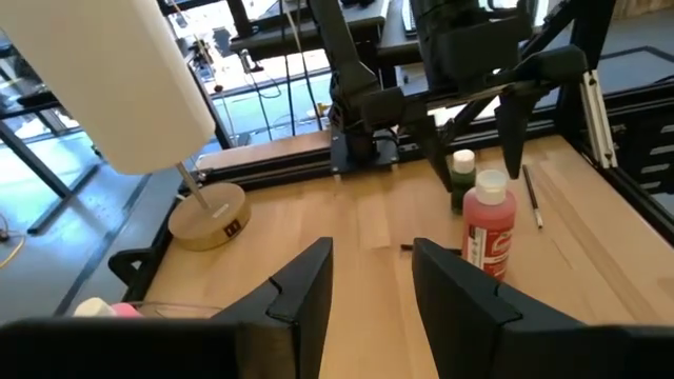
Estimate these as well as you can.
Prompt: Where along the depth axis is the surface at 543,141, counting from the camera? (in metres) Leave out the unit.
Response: 0.597

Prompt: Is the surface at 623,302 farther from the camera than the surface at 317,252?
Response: yes

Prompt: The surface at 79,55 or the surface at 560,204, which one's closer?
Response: surface at 79,55

